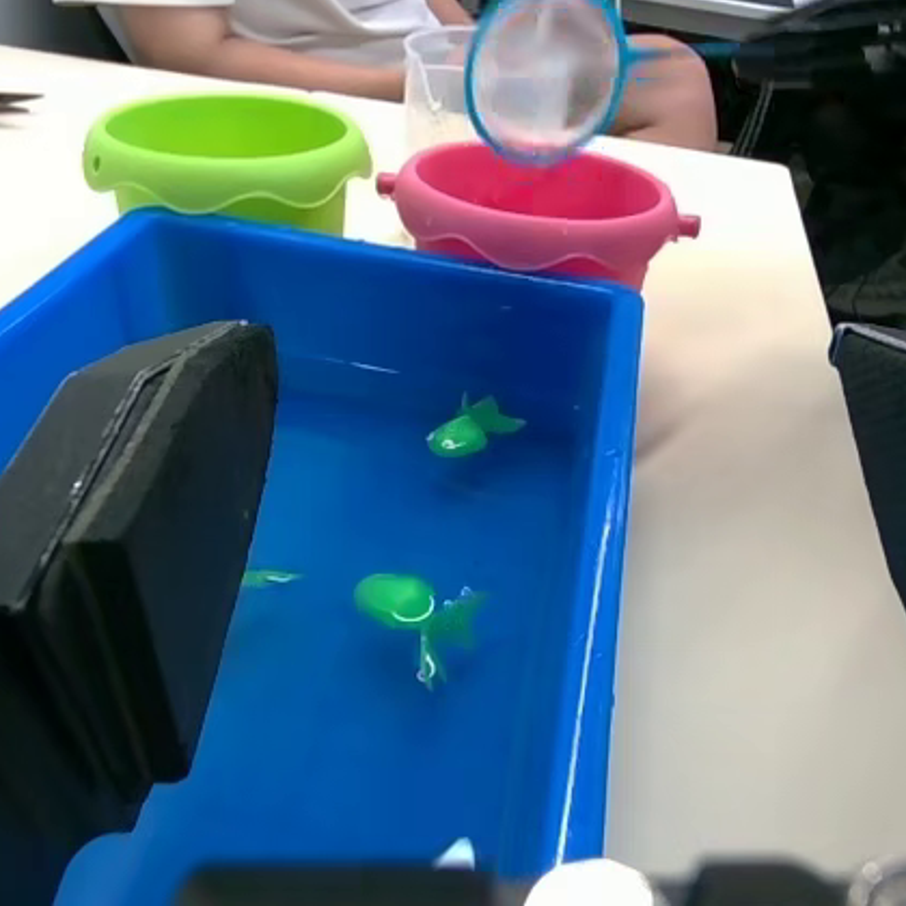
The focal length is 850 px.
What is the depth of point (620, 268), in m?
0.306
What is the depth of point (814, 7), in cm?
32.5
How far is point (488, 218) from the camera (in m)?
0.301
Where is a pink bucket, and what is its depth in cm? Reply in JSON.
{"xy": [529, 236], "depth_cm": 29.8}
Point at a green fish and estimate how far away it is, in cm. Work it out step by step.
Location: (462, 436)
Endpoints: (429, 446), (498, 409)
Span in pixels = √((498 - 429)² + (446 - 409)²) = 78 px
Real span ≈ 2.9 cm
Distance from the camera = focal length × real span / span in pixels = 850 × 2.9 / 78 = 31.6 cm
